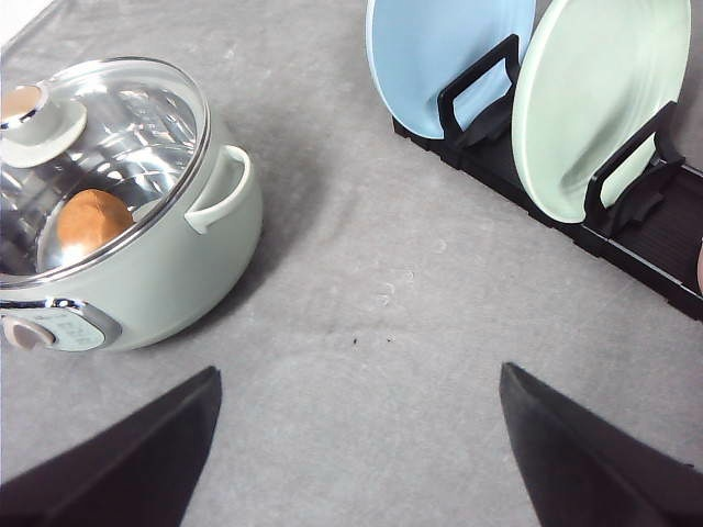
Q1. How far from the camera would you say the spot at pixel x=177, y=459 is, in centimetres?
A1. Approximately 9.9 centimetres.

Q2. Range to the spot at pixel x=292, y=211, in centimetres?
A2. Approximately 51.4 centimetres.

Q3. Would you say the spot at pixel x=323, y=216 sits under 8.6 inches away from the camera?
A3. No.

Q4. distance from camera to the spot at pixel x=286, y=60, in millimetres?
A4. Approximately 657 millimetres.

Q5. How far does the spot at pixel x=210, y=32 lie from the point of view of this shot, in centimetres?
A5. Approximately 72.8 centimetres.

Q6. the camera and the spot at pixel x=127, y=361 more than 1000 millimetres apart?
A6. No.

